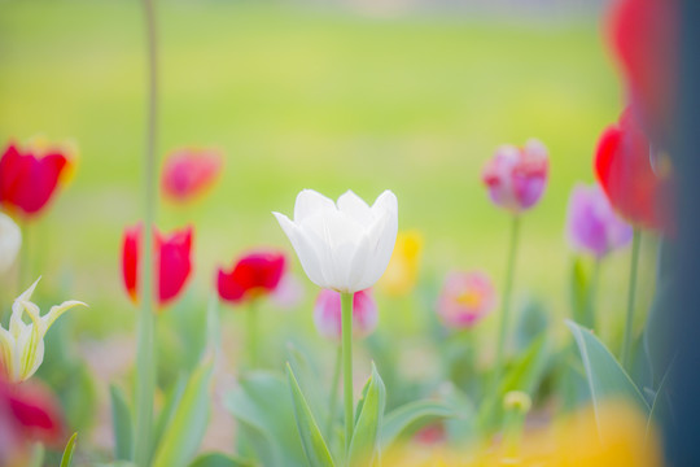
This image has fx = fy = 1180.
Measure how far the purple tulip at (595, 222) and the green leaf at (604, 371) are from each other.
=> ~11.4 inches
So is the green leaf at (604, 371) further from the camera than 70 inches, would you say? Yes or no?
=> no
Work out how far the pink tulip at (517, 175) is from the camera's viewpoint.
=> ~38.9 inches
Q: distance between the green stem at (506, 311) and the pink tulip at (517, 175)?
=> ~4.5 inches
